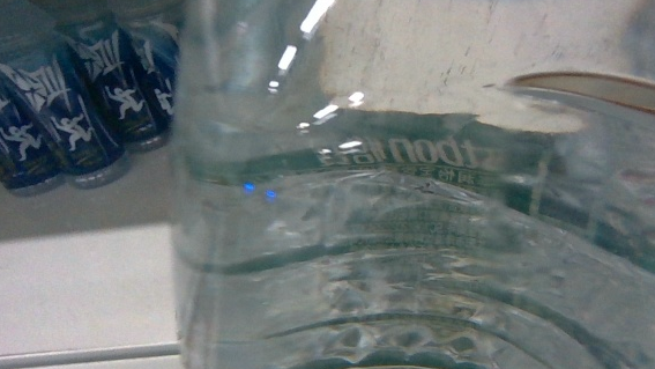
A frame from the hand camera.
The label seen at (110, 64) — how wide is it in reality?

5.5 cm

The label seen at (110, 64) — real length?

13.1 cm

